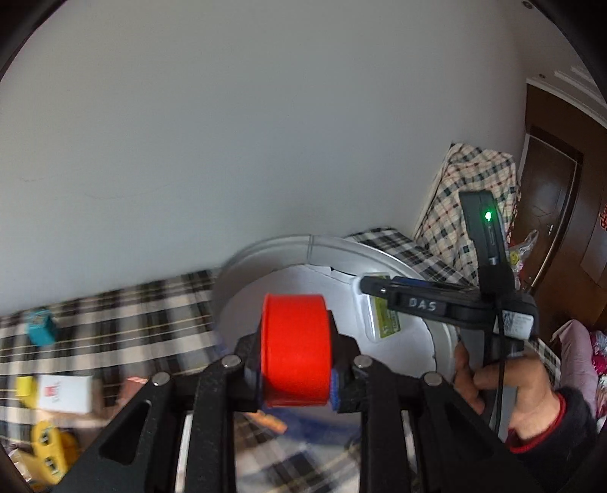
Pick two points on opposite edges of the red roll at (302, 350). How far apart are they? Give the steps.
Real span ≈ 2.6 cm
Opposite edges: (260, 350), (332, 350)
Apparent span = 332 − 260 = 72 px
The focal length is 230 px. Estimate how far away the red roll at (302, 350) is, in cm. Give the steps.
Distance = focal length × real span / apparent span = 230 × 2.6 / 72 = 8.3 cm
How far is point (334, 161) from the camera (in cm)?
36.5
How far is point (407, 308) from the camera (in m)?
0.148
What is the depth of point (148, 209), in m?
0.239
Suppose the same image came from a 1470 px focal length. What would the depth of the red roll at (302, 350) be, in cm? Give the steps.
Distance = focal length × real span / apparent span = 1470 × 2.6 / 72 = 53.1 cm
